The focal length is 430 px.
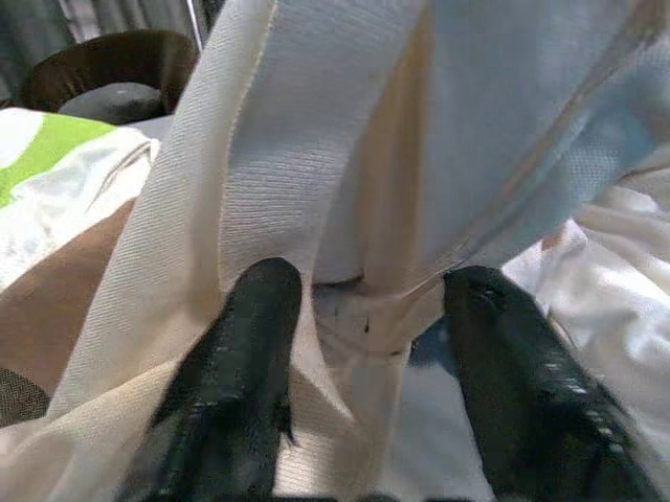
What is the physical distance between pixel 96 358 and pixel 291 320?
6.2 cm

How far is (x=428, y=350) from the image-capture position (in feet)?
0.651

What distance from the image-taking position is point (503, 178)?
92mm

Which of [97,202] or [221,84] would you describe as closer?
[221,84]

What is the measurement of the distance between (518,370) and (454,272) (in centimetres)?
3.5

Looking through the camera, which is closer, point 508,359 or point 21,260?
point 508,359

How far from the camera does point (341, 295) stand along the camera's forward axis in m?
0.173

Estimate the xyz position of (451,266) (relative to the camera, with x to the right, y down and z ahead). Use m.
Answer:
(0.031, 0.003, 0.116)

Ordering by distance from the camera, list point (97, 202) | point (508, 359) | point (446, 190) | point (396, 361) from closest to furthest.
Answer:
point (508, 359), point (446, 190), point (396, 361), point (97, 202)

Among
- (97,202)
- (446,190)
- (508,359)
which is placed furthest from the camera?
(97,202)

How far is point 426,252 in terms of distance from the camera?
11.9 centimetres

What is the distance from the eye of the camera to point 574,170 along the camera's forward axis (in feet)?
0.272

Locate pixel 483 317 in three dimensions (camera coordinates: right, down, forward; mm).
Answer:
(29, 13, 83)

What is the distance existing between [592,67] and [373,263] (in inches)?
3.29

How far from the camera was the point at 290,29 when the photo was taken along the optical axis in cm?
7.2

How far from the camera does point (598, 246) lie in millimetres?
205

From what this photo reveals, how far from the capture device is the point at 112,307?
0.109 meters

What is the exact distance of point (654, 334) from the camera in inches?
5.83

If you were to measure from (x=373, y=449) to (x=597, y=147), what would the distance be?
0.409ft

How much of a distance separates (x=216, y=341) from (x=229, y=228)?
0.109 feet

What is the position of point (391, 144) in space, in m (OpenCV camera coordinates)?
(0.013, -0.026, 0.102)

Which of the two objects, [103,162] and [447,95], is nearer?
[447,95]

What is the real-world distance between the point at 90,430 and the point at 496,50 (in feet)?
0.424
